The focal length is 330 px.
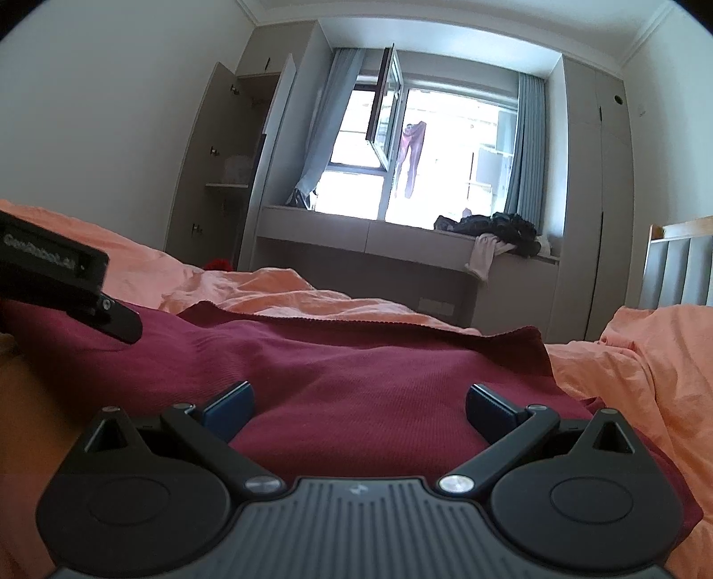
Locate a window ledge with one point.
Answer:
(401, 236)

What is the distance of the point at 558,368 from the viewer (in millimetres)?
360

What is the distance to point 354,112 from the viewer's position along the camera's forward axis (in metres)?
2.458

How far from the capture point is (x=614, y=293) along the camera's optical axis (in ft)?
5.270

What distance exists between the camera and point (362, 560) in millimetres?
44

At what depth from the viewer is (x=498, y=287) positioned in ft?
5.659

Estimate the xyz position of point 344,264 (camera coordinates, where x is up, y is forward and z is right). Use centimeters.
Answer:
(34.5, 236.6, -11.9)

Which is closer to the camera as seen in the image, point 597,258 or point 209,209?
point 597,258

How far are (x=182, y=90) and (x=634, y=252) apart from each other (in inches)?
118.68

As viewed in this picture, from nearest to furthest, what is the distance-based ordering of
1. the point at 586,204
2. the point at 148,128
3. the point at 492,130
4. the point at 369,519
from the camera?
the point at 369,519 < the point at 148,128 < the point at 586,204 < the point at 492,130

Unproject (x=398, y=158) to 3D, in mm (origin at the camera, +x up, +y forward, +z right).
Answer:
(1246, 2473, 303)

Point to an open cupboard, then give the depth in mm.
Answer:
(232,165), 2086 mm

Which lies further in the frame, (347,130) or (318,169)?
(347,130)

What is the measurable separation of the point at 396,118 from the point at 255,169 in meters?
1.351

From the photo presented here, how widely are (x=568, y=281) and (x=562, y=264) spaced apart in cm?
10.7

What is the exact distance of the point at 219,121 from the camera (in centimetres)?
191.8

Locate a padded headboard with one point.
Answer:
(678,267)

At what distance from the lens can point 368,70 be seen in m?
2.258

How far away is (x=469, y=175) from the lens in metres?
2.557

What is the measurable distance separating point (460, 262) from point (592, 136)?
4.314 ft
